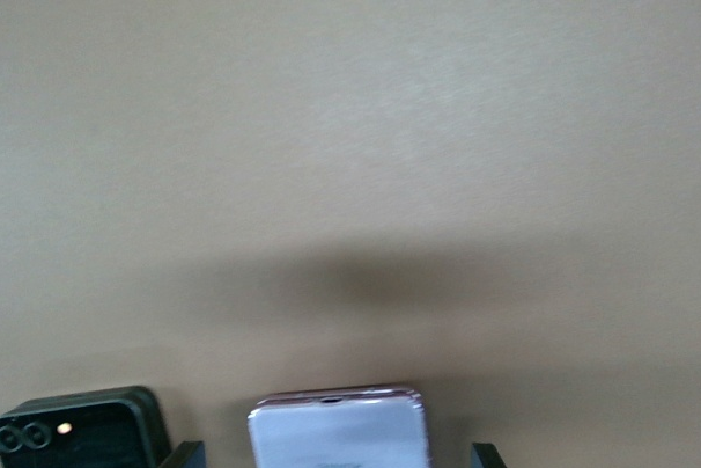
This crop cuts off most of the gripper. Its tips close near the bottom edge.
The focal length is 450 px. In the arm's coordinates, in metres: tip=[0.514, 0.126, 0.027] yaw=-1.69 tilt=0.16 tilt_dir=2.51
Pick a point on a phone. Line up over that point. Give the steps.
Phone: at (341, 454)
Spot straight below the gripper: (346, 421)
Error right in the picture ≈ -0.003 m
Error up in the picture ≈ -0.016 m
Picture right, in the arm's axes = (cos(yaw), sin(yaw)) = (cos(-1.69), sin(-1.69)) = (-0.119, -0.993)
Picture up, in the arm's axes = (-sin(yaw), cos(yaw)) = (0.993, -0.119)
Move = error right · picture right + error up · picture up = -0.003 · (-0.119, -0.993) + (-0.016) · (0.993, -0.119) = (-0.016, 0.005) m
New position = tip + move = (0.514, 0.126) + (-0.016, 0.005) = (0.498, 0.131) m
Distance to move = √((-0.016)² + 0.005²) = 0.017 m
Lined up to begin with (within 0.02 m)? 0.017 < 0.02, so yes
